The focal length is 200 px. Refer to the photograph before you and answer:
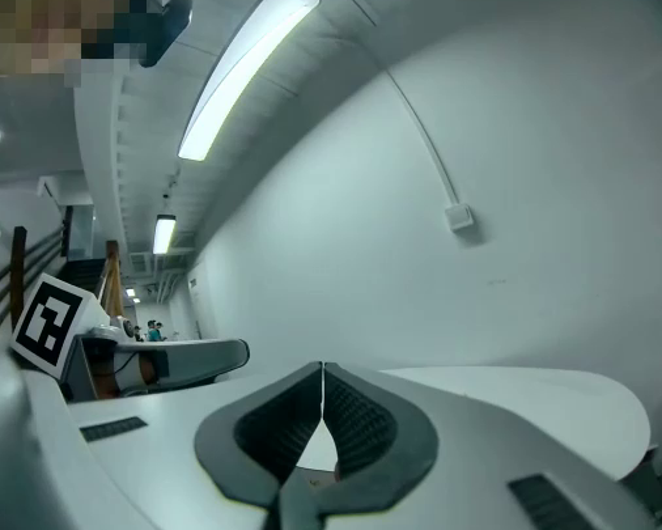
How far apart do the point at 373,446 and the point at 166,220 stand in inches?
93.87

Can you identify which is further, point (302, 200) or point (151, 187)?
point (151, 187)

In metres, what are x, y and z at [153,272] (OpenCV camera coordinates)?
(-3.556, 0.146, 3.155)

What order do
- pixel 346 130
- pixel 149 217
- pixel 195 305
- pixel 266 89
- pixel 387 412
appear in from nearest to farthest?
pixel 387 412, pixel 346 130, pixel 266 89, pixel 149 217, pixel 195 305

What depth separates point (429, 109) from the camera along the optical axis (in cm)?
67.2

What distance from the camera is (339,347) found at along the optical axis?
3.545 feet

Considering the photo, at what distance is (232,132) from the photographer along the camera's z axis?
137.8 centimetres

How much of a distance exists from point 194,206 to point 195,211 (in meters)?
0.142

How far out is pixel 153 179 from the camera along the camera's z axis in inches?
57.89

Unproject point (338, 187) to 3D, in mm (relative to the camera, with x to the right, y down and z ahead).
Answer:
(39, -412, 1013)

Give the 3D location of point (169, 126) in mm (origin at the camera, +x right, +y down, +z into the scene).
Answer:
(-1232, -1073, 1066)

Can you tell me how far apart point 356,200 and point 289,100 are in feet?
3.548

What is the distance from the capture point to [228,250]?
1962 millimetres

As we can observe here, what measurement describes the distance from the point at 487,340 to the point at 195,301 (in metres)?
3.749

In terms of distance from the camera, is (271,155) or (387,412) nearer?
(387,412)

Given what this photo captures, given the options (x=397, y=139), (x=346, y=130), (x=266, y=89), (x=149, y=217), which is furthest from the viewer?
(x=149, y=217)

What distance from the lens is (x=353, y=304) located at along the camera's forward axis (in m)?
1.003

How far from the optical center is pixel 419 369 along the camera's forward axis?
763 millimetres

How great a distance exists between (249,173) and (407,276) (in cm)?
160.2

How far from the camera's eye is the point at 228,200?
6.290 ft

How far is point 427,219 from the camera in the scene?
74.6 cm

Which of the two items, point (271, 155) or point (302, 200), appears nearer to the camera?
point (302, 200)

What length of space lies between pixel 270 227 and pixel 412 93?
1212mm
